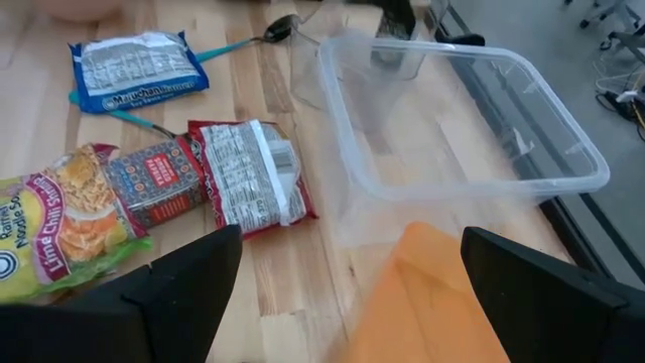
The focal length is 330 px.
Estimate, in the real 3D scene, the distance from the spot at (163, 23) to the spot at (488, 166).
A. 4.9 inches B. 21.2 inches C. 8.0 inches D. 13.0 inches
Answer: B
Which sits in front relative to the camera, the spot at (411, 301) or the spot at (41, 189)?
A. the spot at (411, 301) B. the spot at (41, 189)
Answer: B
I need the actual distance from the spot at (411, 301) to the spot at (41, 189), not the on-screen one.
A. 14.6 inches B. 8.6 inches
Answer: A
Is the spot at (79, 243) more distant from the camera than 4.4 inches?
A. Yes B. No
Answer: A
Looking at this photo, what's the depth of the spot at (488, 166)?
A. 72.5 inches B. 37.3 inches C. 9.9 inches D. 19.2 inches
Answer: D
